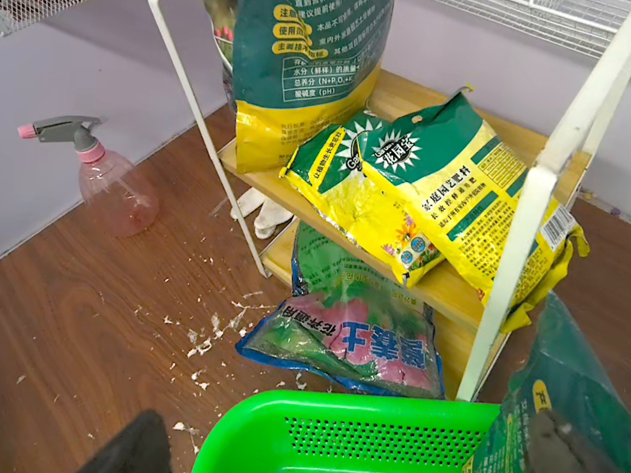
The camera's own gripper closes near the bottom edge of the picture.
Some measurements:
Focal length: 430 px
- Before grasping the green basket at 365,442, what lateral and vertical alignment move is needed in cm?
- Right 1.8 cm and down 28.2 cm.
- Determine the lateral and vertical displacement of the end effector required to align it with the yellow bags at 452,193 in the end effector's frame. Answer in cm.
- Right 7.2 cm and down 4.2 cm.
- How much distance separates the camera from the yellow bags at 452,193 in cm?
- Roughly 29.4 cm.
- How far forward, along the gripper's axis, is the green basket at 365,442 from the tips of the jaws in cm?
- Roughly 19.8 cm.
